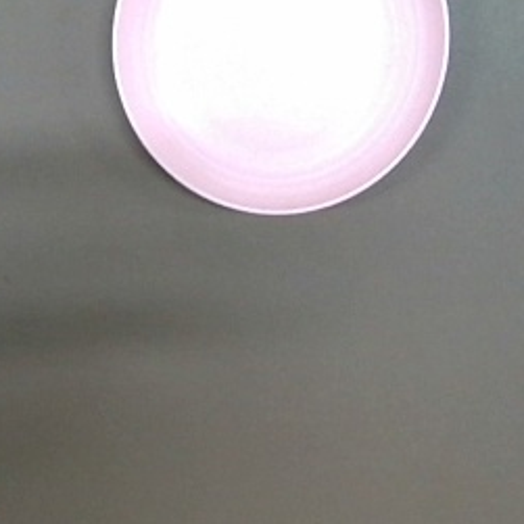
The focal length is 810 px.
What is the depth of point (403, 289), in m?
0.53
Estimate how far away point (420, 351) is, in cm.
54.6
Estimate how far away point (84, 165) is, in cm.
51.8
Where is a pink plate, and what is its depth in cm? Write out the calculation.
Pixel: (282, 7)
Edges: (113, 39), (447, 39)
Size in pixels = 447 - 113 = 334 px
True size: about 19.6 cm
Depth = focal length * true size / size in pixels = 810 * 19.6 / 334 = 47.5 cm
